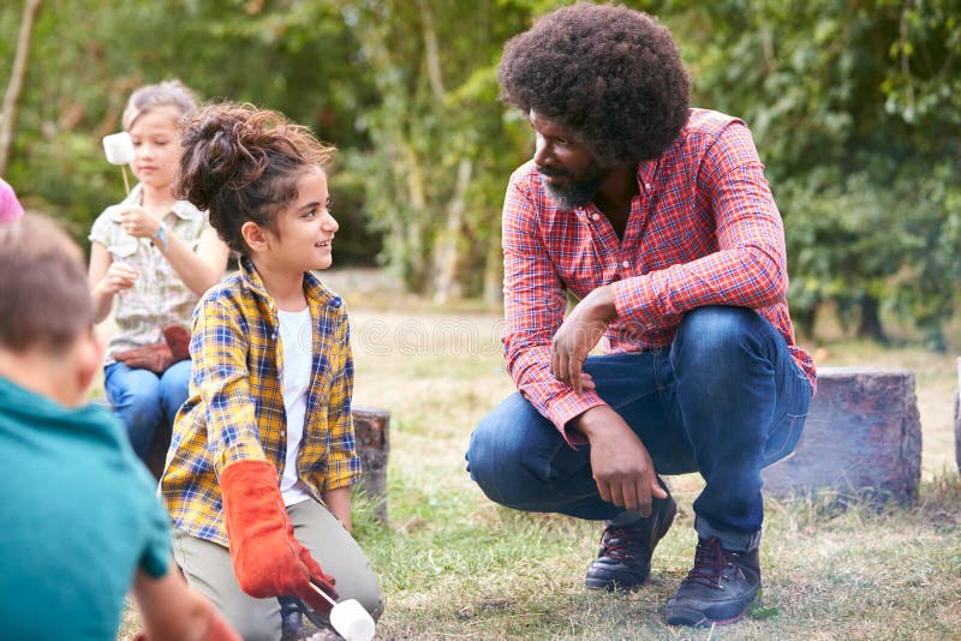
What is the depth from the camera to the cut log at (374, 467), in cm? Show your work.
Edge pixels: (373, 408), (373, 519)
Physical size parallel to the image plane ≈ 32.7 cm
Apparent size = 519 - 408 = 111 px
Focal length ≈ 1030 px
Depth = focal length * physical size / apparent size = 1030 * 32.7 / 111 = 303.4 cm
